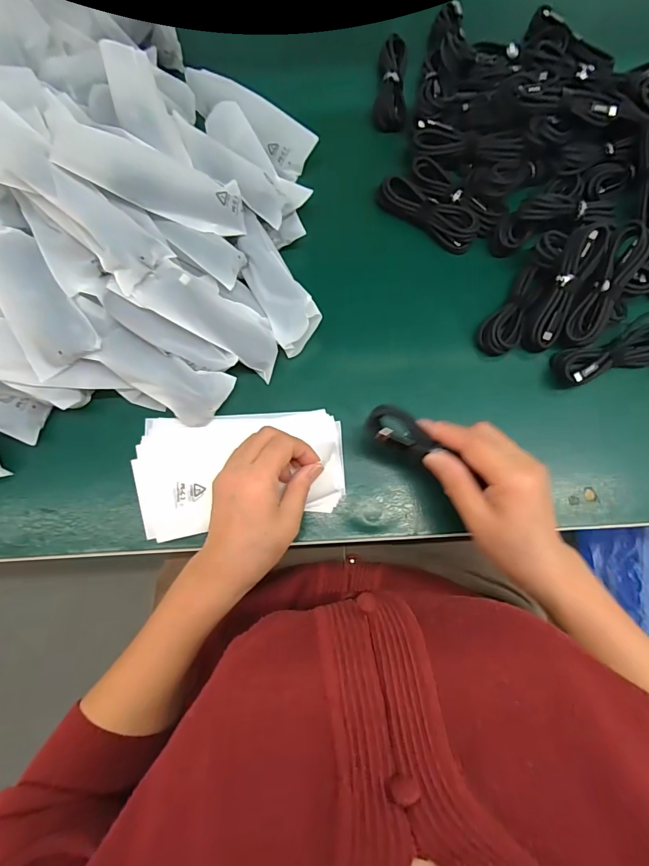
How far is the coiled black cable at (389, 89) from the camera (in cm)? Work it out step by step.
Endpoints: (389, 35), (389, 132)
Physical size ≈ 10.6 cm
Size in pixels = 132 - 35 = 97 px
Focal length ≈ 420 px
Depth = focal length × physical size / size in pixels = 420 × 10.6 / 97 = 45.9 cm
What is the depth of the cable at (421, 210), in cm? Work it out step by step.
Endpoints: (384, 179), (476, 238)
Physical size ≈ 11.1 cm
Size in pixels = √((476 - 384)² + (238 - 179)²) = 109 px
Depth = focal length × physical size / size in pixels = 420 × 11.1 / 109 = 42.8 cm
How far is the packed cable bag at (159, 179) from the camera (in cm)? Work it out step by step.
Endpoints: (52, 137), (244, 223)
Physical size ≈ 17.3 cm
Size in pixels = √((244 - 52)² + (223 - 137)²) = 210 px
Depth = focal length × physical size / size in pixels = 420 × 17.3 / 210 = 34.6 cm
